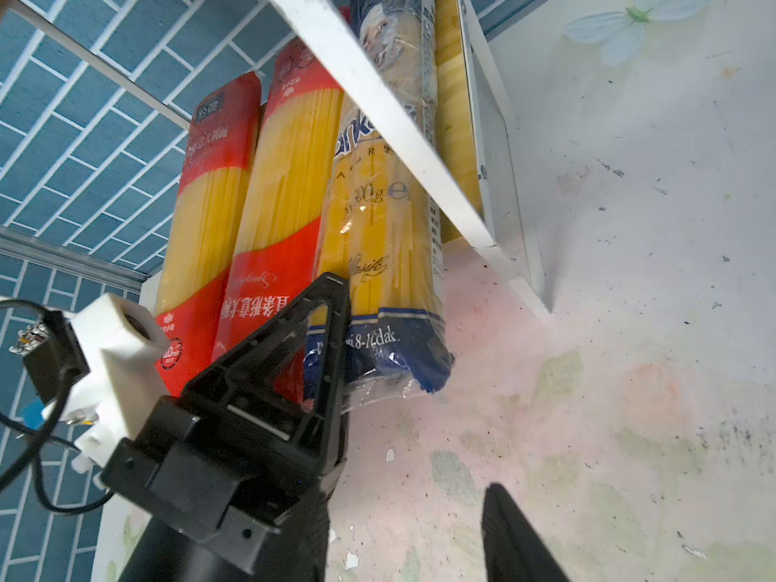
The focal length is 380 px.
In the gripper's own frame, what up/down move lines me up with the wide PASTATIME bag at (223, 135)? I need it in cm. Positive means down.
-4.7

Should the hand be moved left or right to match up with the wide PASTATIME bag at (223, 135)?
left

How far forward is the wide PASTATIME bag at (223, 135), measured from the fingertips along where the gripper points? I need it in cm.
28.4

